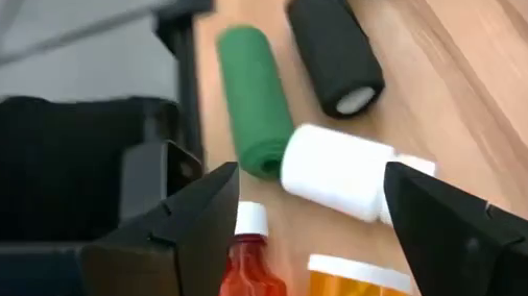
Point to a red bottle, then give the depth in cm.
[248, 262], 16.0 cm
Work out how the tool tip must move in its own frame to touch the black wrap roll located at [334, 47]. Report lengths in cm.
2.2 cm right, 2.5 cm up, 10.6 cm forward
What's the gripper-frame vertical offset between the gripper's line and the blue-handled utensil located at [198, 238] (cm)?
not in the image
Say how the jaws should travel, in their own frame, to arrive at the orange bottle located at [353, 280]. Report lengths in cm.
1.9 cm right, 5.2 cm down, 0.7 cm forward
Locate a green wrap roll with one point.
[254, 98]
